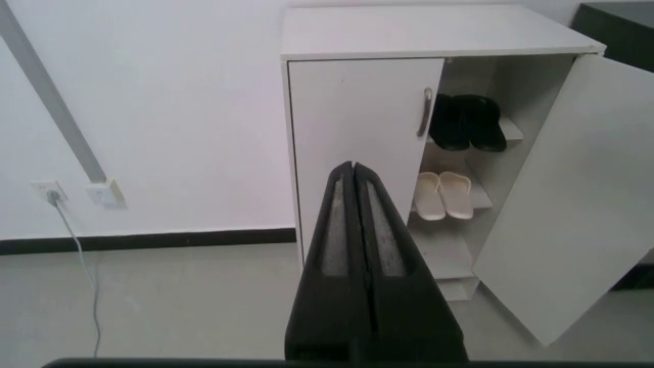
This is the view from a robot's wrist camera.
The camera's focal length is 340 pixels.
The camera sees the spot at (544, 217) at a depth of 68.4 cm.
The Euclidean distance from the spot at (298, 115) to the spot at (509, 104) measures 51.3 cm.
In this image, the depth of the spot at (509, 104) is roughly 75.8 cm.
